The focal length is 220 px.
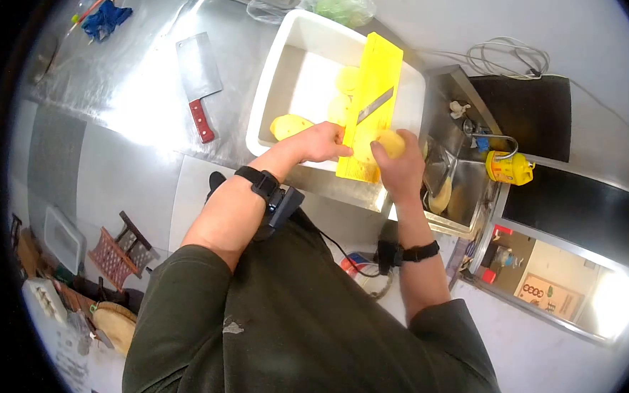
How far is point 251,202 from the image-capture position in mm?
287

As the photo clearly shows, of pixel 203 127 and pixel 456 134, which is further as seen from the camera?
pixel 456 134

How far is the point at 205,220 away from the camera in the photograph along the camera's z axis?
24.6cm

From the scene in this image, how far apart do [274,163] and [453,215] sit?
1363mm

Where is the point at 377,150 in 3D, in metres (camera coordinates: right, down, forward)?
(0.111, -0.081, 0.370)

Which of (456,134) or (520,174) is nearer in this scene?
(520,174)

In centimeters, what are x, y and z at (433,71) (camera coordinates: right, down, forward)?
(41.0, -45.0, 60.1)

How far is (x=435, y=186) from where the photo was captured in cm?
105.4

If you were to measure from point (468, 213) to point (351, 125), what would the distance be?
1380 mm

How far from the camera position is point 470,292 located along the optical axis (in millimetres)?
961

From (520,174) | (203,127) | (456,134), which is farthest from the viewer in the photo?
(456,134)

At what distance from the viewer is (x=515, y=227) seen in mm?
1091

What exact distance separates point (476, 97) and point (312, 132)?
29.29 inches

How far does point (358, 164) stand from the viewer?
447 mm

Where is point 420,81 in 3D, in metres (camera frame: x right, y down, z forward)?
(0.284, -0.320, 0.492)

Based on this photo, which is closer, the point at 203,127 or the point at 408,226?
the point at 408,226

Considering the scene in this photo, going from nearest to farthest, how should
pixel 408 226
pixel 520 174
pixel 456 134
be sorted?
pixel 408 226 → pixel 520 174 → pixel 456 134

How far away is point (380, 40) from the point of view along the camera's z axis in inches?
15.33

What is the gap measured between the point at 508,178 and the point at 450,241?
584 millimetres

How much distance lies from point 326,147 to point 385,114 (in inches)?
7.18

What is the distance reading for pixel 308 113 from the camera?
1.724 ft

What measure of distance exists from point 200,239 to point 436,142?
116.2 centimetres

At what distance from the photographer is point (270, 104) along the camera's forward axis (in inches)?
18.10
